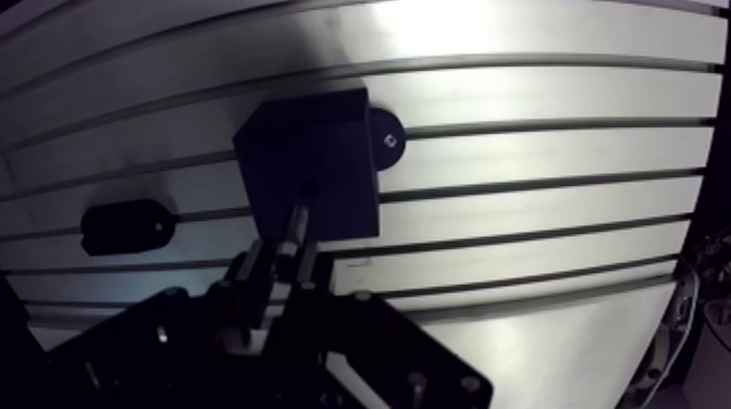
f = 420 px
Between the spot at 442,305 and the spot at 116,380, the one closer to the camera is the spot at 116,380.
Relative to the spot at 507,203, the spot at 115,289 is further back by seven centimetres.
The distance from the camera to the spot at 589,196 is thirty-one centimetres.
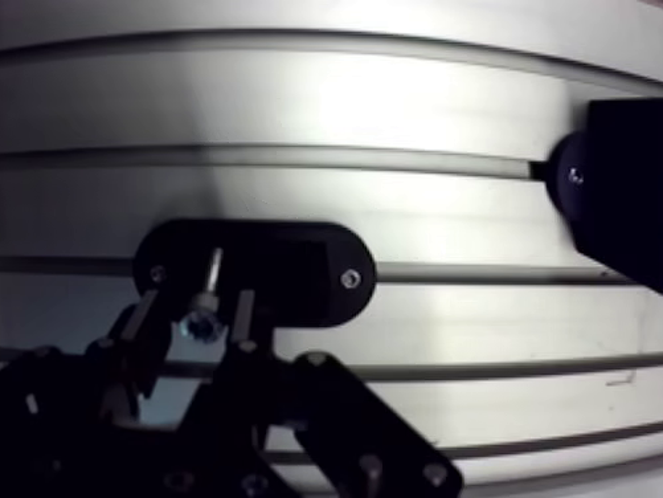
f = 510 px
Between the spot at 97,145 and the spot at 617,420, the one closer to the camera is the spot at 97,145.
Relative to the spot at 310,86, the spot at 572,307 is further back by three centimetres.
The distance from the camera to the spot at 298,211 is twenty-two centimetres.
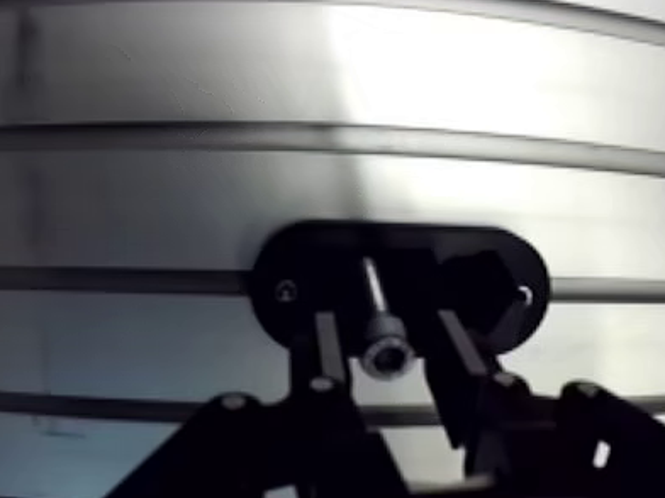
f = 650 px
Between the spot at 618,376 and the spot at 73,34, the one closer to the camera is the spot at 73,34.
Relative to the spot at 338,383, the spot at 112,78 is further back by six centimetres.
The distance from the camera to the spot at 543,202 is twenty-two centimetres.
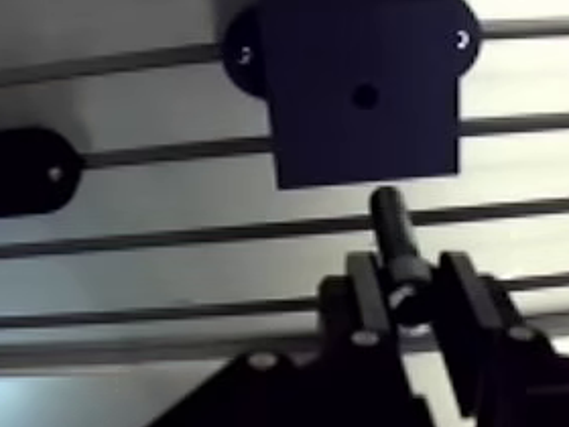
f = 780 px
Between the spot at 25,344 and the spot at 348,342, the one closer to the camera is the spot at 348,342.
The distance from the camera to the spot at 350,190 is forty centimetres.
